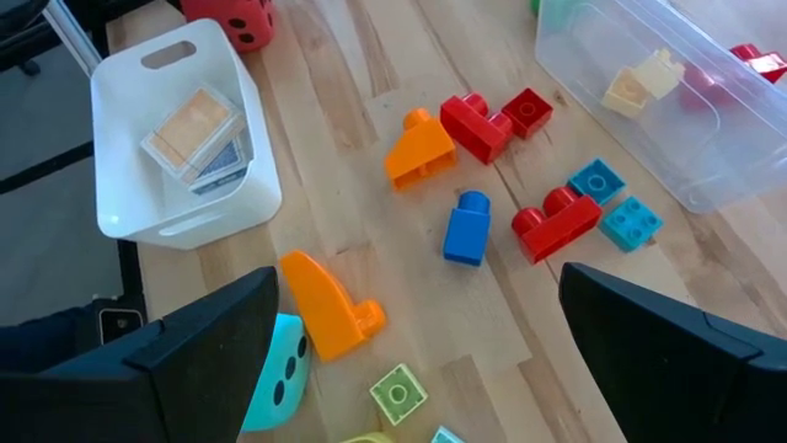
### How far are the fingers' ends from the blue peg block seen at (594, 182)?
273 mm.

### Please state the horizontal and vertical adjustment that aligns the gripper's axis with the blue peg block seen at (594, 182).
Right 156 mm, down 30 mm.

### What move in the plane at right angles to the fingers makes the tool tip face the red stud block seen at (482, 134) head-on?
Right 68 mm, up 3 mm.

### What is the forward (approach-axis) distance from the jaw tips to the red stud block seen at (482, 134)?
253 mm.

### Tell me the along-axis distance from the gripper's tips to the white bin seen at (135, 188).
272 mm.

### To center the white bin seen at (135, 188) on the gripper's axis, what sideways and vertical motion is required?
Left 256 mm, down 50 mm.

